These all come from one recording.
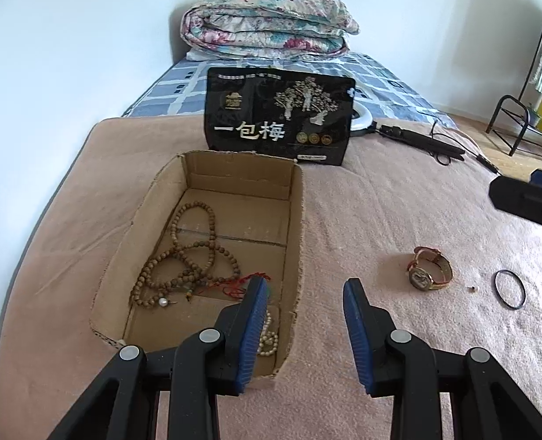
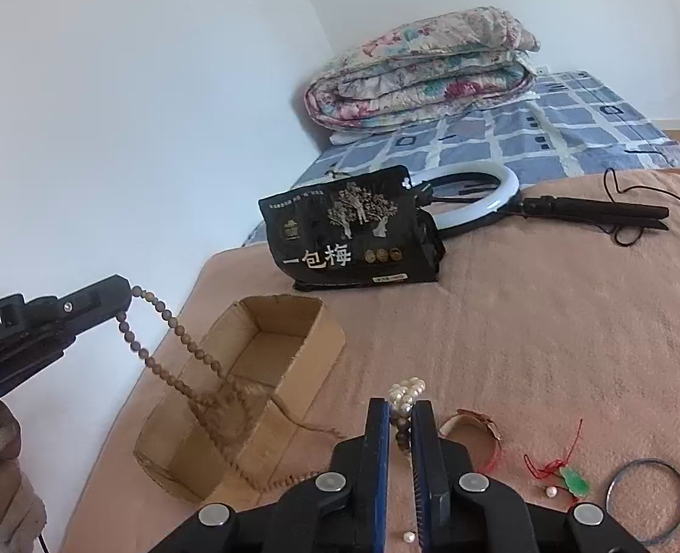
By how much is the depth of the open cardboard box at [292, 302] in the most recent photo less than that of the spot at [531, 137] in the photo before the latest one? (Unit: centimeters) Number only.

107.0

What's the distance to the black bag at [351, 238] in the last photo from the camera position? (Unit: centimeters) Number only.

48.9

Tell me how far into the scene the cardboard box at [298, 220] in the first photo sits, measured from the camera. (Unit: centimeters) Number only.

28.4

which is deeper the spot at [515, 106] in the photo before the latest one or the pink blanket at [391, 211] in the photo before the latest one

spot at [515, 106] in the photo before the latest one

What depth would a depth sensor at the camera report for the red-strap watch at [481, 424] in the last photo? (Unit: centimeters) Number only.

27.2

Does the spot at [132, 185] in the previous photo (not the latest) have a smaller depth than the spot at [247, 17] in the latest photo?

Yes

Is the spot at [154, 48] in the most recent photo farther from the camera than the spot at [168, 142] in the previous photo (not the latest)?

Yes

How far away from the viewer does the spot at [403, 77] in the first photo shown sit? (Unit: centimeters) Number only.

148.8

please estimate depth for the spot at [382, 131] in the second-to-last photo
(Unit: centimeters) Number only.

53.3

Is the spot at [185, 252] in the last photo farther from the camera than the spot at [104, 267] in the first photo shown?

Yes

